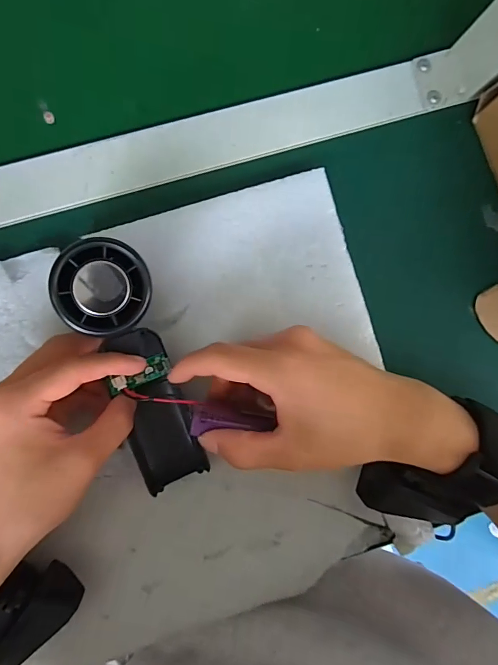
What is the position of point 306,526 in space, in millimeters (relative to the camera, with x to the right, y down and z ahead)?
(40, 136, 301)

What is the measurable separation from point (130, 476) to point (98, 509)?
2.9 centimetres

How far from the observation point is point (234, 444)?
0.231m

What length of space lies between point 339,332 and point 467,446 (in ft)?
0.341

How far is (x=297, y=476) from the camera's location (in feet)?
1.004

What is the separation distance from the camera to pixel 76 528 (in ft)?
0.897

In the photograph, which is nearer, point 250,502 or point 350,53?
point 250,502

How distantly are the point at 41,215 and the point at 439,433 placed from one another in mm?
289

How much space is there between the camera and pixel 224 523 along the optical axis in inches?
11.67

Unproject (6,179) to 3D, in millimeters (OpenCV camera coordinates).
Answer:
(-169, -107, 281)

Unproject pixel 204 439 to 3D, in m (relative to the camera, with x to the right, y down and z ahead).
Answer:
(-0.026, 0.061, 0.240)

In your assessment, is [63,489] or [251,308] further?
[251,308]

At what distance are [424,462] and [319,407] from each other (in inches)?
2.68

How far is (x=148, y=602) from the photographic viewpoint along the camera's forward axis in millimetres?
282

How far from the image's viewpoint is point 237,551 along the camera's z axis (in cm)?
29.3

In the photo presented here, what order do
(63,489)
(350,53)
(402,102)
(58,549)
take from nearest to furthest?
(63,489) → (58,549) → (402,102) → (350,53)

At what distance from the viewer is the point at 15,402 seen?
214mm

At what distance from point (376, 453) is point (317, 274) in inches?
5.02

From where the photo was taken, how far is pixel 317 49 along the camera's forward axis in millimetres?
644

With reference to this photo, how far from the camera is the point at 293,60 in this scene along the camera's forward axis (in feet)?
2.150

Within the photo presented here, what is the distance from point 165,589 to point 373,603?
0.152 meters

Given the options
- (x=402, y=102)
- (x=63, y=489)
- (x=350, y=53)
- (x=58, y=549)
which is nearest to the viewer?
(x=63, y=489)

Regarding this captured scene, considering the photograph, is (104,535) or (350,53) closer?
(104,535)
